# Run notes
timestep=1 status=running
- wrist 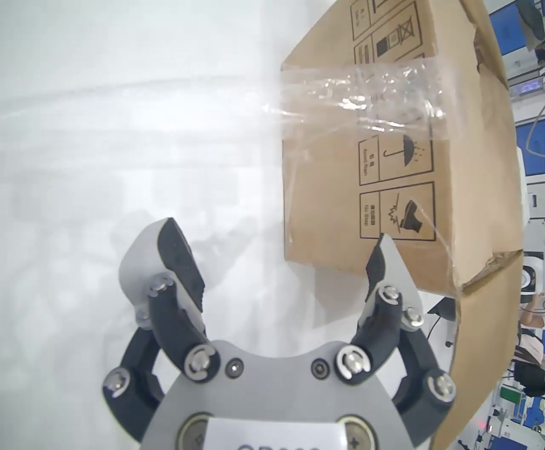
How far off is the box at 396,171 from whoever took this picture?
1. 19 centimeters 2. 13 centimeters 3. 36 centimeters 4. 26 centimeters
2
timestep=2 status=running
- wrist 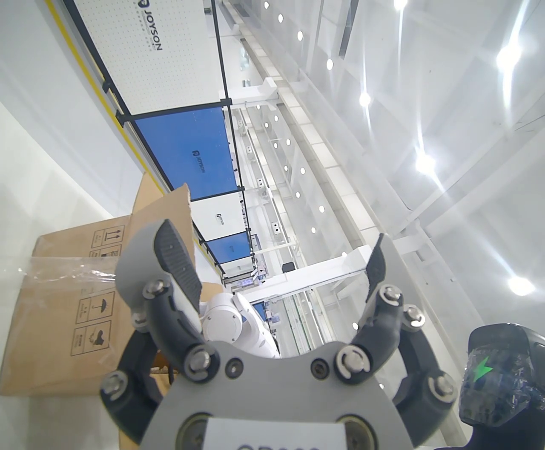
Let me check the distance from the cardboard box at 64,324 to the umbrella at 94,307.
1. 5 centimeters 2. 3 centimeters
1
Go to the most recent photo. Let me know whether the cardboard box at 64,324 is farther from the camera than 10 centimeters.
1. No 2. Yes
2
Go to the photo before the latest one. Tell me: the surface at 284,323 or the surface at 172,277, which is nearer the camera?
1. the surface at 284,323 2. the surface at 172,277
2
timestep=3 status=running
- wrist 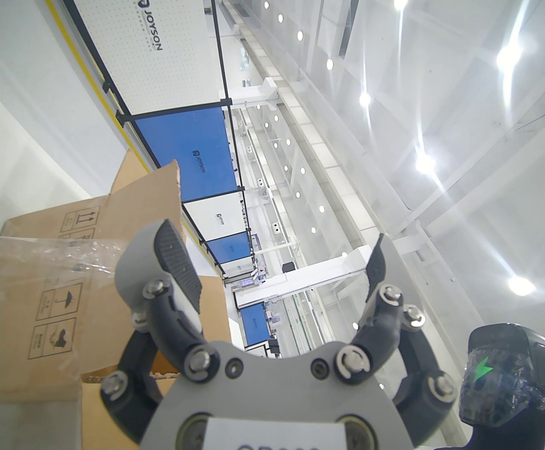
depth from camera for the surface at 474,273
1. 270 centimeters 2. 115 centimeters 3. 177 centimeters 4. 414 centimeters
4
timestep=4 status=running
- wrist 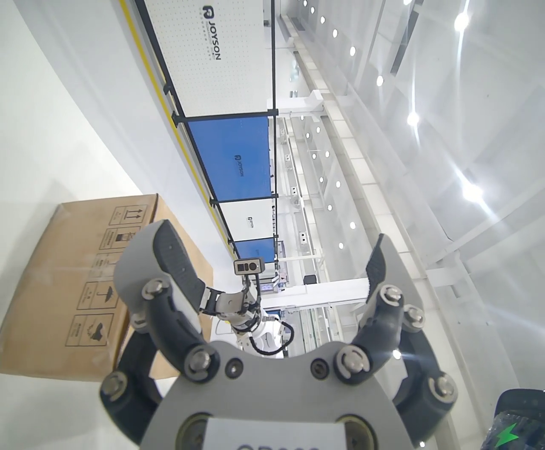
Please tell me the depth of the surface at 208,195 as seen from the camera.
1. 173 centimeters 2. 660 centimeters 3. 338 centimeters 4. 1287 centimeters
3
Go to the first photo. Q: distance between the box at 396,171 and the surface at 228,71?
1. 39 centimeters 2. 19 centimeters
2
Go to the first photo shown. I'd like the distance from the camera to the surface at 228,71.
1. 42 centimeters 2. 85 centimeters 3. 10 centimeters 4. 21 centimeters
4
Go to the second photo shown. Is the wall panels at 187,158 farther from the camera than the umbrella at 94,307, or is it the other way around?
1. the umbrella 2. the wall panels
2
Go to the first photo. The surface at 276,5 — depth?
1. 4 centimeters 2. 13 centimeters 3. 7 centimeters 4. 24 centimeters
4
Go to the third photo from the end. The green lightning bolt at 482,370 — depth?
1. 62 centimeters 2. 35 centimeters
2
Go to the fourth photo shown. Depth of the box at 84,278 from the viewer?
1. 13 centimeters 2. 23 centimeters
2
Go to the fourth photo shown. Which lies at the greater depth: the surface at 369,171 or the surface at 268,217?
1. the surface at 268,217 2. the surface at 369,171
2
